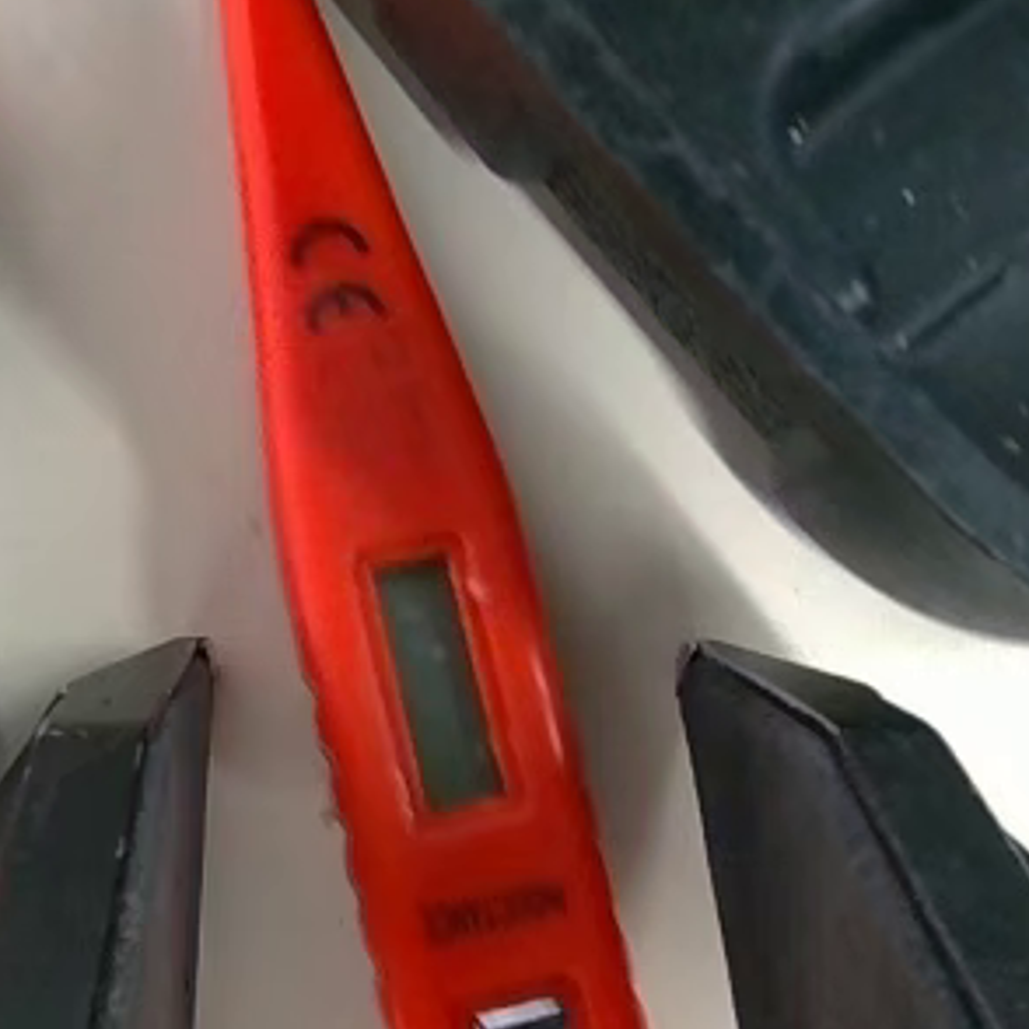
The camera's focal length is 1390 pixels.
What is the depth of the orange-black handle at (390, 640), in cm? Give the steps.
Real size ≈ 1.6 cm
Opposite edges: (305, 660), (536, 606)
Size in pixels = √((536 − 305)² + (660 − 606)²) = 237 px
Depth = focal length × real size / size in pixels = 1390 × 1.6 / 237 = 9.4 cm
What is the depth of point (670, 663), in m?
0.10
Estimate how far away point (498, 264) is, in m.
0.10
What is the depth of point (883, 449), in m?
0.07
